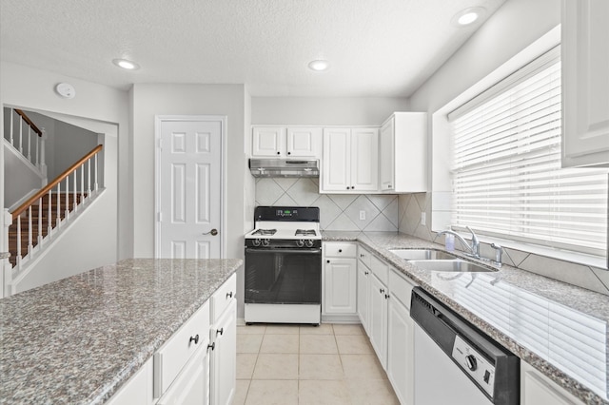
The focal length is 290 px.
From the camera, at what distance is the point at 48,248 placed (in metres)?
3.54

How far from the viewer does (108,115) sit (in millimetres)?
3049

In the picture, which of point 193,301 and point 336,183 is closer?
point 193,301

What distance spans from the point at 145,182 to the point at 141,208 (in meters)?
0.28

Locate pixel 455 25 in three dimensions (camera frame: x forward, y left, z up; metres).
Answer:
(1.91, -0.99, 1.16)

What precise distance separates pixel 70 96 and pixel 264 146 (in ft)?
6.21

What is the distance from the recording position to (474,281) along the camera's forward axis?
135 cm

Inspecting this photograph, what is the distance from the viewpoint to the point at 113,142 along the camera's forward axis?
4.75 metres

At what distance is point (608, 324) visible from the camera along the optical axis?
872 millimetres

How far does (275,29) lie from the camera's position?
2014 mm

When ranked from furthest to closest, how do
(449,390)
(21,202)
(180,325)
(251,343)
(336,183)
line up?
(21,202) > (336,183) > (251,343) > (449,390) > (180,325)

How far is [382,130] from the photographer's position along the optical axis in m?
3.13

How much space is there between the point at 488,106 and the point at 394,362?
6.11 feet

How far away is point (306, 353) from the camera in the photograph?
2422 mm

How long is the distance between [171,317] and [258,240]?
6.38ft

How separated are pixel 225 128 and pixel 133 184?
1.11 m

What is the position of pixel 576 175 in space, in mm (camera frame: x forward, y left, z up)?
(1414, -1314, 131)

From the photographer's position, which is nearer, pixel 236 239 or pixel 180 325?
pixel 180 325

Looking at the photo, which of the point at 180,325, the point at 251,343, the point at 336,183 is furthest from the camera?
the point at 336,183

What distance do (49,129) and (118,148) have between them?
379cm

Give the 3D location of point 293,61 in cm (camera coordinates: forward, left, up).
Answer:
(246, 9, 119)

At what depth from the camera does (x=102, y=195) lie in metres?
4.24
